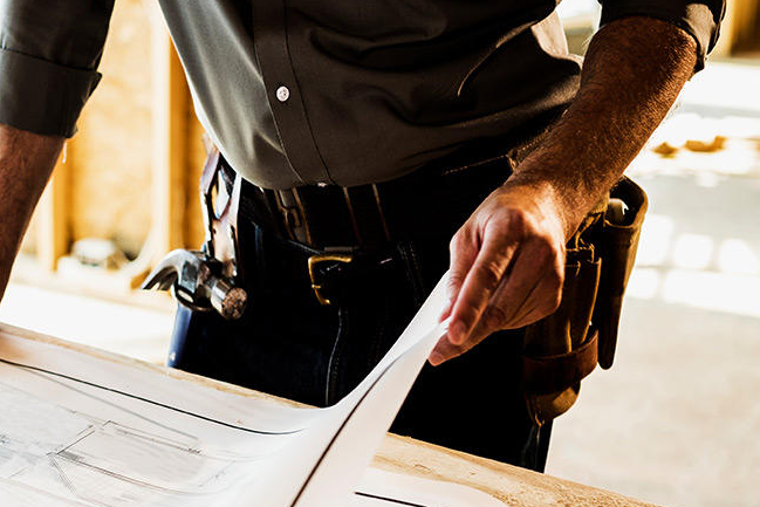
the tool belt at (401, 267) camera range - 1.98 m
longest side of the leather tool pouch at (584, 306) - 0.29 m
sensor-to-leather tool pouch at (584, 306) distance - 1.90 m
